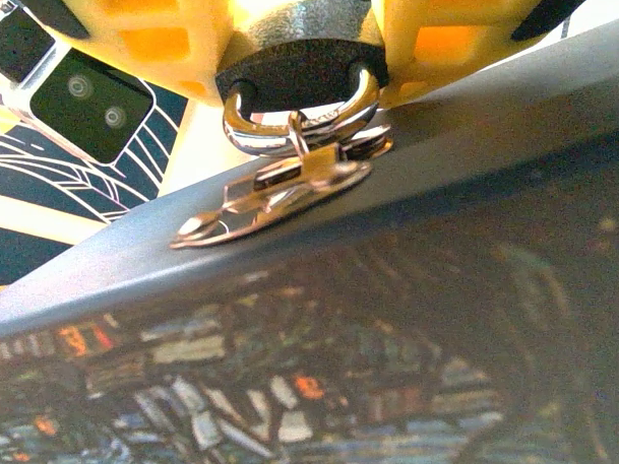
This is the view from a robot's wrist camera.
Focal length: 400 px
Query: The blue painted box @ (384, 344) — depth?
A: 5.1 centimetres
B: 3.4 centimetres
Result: A
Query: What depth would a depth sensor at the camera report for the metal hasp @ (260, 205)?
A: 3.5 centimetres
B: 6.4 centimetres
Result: B
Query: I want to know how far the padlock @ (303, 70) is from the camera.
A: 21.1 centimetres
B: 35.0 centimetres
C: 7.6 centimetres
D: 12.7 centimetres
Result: C
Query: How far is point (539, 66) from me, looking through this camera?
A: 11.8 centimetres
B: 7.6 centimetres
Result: B
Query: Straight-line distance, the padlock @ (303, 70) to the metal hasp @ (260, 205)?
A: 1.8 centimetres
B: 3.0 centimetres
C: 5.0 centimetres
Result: B
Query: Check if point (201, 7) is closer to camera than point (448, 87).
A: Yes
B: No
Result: A
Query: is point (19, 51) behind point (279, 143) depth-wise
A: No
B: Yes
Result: B
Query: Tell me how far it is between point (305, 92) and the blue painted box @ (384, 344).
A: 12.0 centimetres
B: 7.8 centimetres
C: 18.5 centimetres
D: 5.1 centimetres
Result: D
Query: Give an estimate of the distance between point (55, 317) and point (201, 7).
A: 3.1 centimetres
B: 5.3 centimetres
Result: B
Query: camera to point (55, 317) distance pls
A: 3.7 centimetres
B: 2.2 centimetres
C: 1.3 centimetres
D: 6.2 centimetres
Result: D
